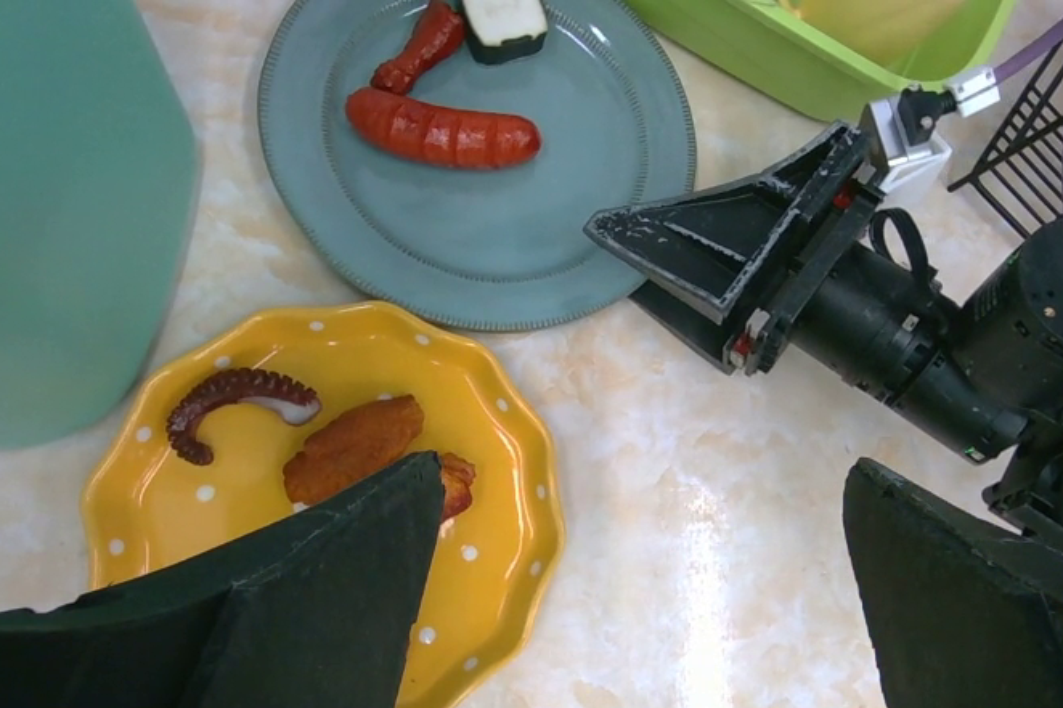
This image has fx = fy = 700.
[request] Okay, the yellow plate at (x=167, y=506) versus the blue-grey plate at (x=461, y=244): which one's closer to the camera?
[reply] The yellow plate.
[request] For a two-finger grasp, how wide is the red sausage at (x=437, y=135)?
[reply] Approximately 2.7 centimeters.
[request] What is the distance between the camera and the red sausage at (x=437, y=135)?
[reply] Approximately 33.4 centimeters.
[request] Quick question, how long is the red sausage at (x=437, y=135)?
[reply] Approximately 9.2 centimeters.
